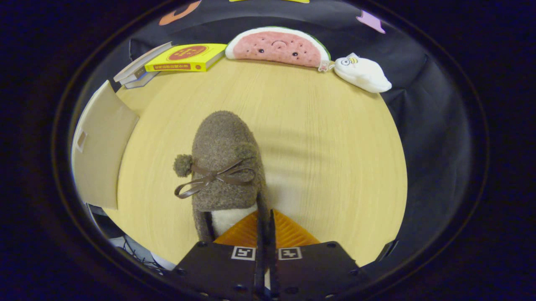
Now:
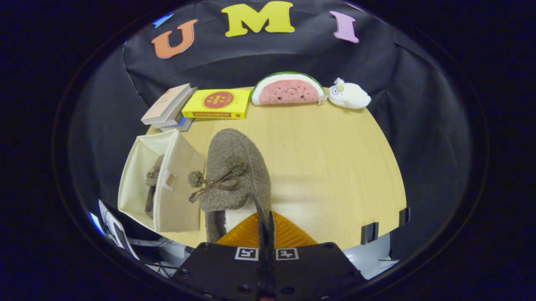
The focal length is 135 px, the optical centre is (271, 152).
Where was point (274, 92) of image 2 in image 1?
[254, 42]
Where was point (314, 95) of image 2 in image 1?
[314, 56]
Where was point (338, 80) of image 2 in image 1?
[352, 54]
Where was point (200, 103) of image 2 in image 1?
[166, 56]
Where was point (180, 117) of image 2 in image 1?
[142, 71]
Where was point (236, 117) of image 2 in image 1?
[196, 69]
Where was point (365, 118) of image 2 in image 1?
[379, 108]
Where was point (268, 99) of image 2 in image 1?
[244, 50]
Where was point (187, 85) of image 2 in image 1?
[168, 43]
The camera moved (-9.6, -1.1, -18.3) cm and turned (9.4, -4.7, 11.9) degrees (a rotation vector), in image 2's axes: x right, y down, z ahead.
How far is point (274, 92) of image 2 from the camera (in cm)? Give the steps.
Match in image 1: (254, 42)
Lens distortion: too large to triangulate
Depth by eye ≈ 47.1 cm
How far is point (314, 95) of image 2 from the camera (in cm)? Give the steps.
Match in image 1: (314, 56)
Lens distortion: too large to triangulate
Depth by eye ≈ 49.1 cm
